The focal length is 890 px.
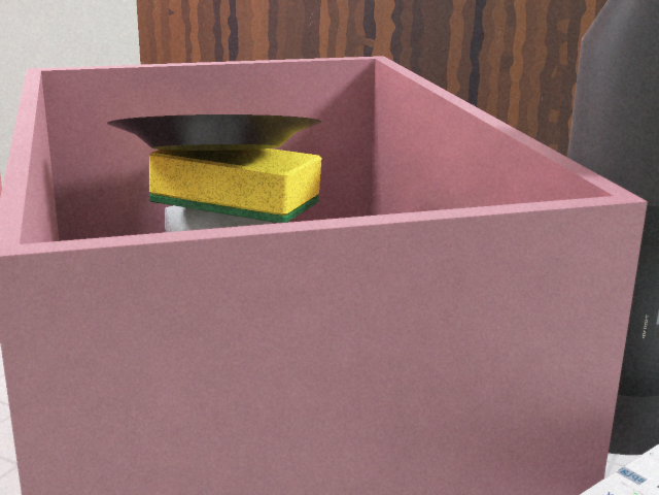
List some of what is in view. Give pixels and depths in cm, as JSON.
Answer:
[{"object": "sponge", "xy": [237, 182], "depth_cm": 65.0}, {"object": "plate", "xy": [214, 131], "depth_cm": 59.0}]

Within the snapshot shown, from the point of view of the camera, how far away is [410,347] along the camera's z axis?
0.43 metres

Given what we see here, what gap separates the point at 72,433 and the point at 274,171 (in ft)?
0.95

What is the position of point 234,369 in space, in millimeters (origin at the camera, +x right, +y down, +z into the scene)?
(-43, 55, 405)

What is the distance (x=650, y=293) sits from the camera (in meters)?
0.49

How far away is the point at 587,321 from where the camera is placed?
0.45 meters

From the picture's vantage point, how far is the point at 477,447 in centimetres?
45.9

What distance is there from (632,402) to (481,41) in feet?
1.50

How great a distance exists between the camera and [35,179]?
0.51 m

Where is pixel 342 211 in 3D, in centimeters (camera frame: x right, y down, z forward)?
(1.2, -3.3, 82.1)

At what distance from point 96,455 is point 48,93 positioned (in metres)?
0.40

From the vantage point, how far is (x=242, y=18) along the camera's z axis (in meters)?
0.99

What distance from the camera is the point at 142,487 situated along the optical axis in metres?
0.41

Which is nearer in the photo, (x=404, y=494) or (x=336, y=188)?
(x=404, y=494)

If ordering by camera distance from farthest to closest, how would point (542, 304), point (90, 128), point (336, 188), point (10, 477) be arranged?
1. point (336, 188)
2. point (90, 128)
3. point (10, 477)
4. point (542, 304)

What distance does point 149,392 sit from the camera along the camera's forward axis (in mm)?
398

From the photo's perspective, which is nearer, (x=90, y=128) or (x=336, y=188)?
(x=90, y=128)

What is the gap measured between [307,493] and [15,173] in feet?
0.72
